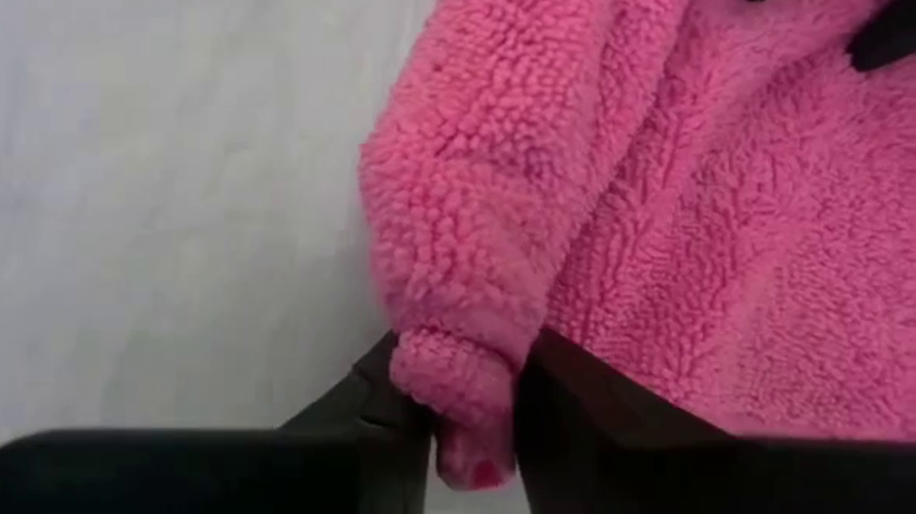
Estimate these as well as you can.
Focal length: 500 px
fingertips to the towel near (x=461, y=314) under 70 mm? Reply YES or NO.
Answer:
YES
